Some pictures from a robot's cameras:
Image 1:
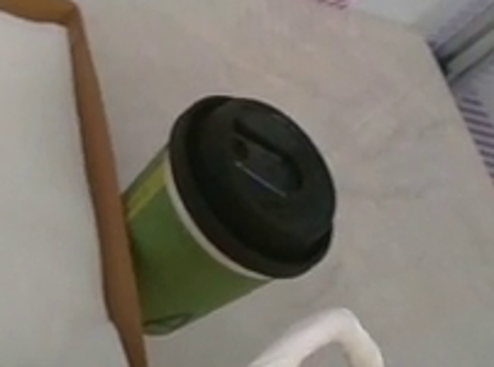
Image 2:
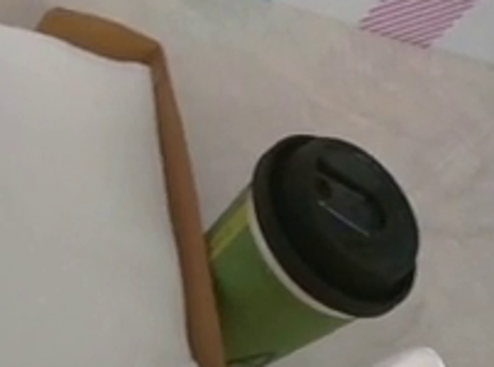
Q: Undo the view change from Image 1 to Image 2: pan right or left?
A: Right
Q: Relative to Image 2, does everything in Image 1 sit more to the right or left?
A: Left
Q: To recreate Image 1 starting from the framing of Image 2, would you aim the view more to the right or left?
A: Right
